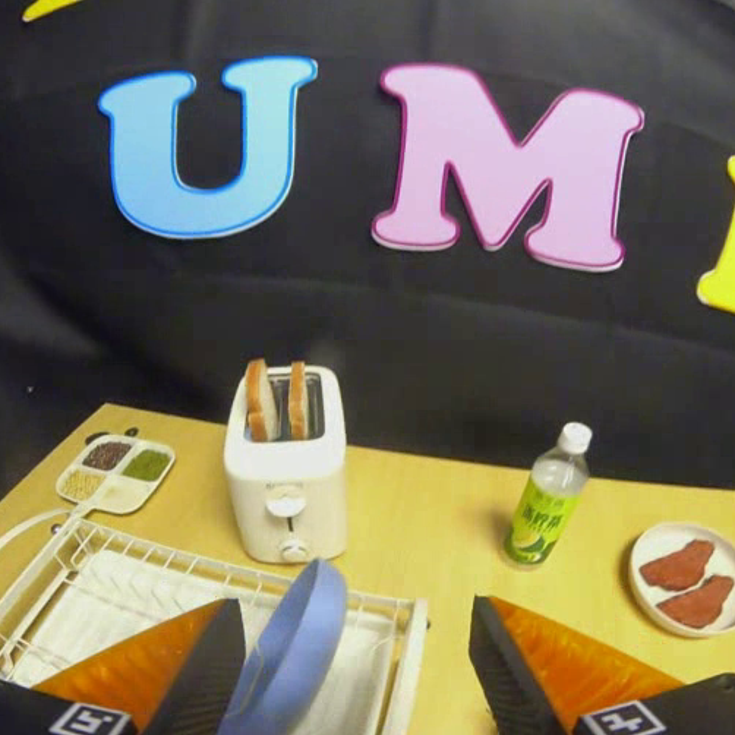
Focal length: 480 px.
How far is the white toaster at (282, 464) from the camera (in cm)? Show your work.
Physical span ≈ 11.6 cm
Edges: (226, 464), (344, 464)
Span in the image = 344 − 226 = 118 px
Depth = focal length × physical span / span in the image = 480 × 11.6 / 118 = 47.2 cm
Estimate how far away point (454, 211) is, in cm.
59.3
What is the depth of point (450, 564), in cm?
54.9
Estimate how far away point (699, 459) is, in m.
0.792
